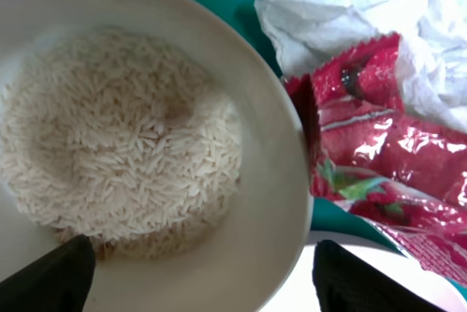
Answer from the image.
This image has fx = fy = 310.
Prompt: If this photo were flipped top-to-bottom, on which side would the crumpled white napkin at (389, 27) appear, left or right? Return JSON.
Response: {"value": "right"}

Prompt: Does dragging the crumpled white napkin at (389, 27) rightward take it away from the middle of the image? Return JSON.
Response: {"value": "yes"}

